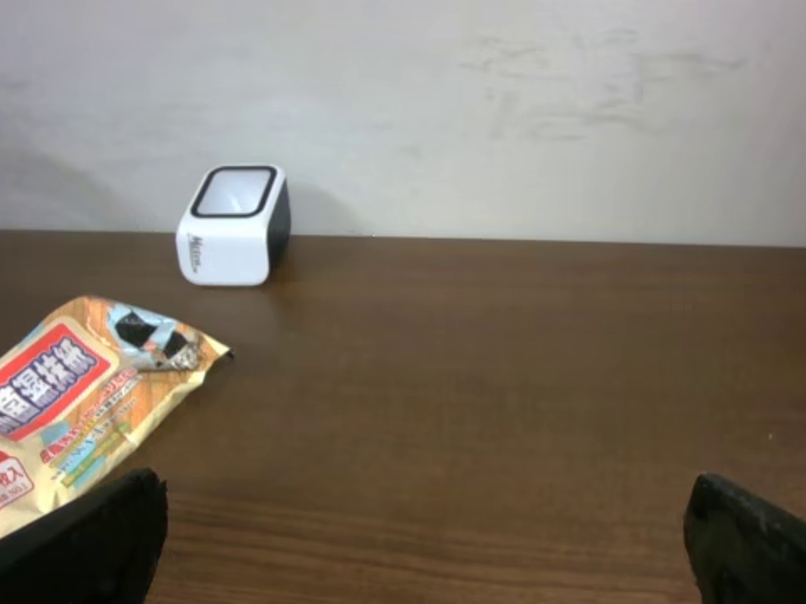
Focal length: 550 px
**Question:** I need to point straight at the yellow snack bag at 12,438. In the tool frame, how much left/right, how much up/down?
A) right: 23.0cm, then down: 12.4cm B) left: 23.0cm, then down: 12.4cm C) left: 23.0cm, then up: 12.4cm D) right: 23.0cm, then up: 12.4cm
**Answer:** B)

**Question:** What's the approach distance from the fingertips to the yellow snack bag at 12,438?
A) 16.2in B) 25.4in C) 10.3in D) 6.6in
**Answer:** D)

